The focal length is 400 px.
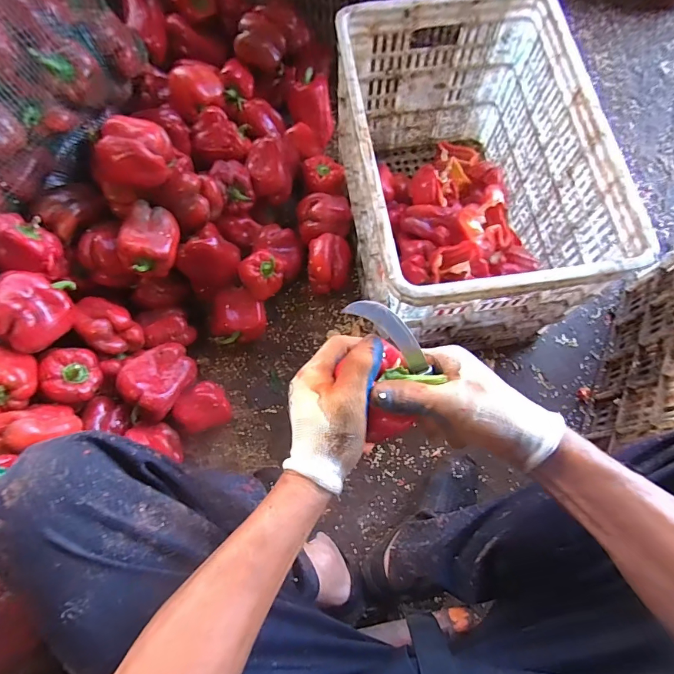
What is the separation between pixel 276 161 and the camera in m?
0.754

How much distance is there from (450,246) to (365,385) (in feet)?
1.393

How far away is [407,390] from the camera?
32.5 cm

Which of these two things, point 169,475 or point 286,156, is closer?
point 169,475

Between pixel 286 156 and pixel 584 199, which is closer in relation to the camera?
pixel 584 199

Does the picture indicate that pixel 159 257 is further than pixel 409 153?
No

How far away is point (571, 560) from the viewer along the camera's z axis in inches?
15.34

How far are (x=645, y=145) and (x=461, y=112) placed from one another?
0.388 meters

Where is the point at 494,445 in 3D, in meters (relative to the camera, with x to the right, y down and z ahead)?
(0.128, 0.091, 0.318)

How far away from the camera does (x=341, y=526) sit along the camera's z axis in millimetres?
656

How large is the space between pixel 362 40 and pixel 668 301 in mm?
645

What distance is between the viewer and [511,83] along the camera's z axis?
77.4 cm

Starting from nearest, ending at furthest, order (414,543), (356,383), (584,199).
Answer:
(356,383), (414,543), (584,199)

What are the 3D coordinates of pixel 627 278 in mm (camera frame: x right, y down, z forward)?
(552, -105, 780)

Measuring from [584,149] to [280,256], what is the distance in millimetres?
508

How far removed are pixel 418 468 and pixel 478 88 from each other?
2.354 feet

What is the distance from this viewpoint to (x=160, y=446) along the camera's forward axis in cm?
62.9

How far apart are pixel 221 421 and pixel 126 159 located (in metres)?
0.430

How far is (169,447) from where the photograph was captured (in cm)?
64.0

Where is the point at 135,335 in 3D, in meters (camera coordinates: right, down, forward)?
(-0.343, 0.004, 0.677)

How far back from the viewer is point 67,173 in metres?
0.769

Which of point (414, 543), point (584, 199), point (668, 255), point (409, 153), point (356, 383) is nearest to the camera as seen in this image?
point (356, 383)

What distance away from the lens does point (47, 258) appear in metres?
0.619
